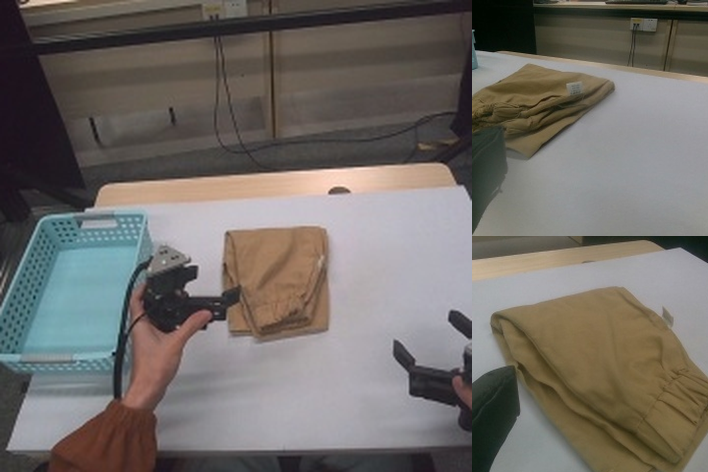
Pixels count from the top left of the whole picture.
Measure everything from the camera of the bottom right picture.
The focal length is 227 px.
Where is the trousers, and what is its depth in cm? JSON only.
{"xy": [602, 356], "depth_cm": 21.4}
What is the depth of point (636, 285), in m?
0.38
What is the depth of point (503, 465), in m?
0.17
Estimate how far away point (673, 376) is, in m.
0.21
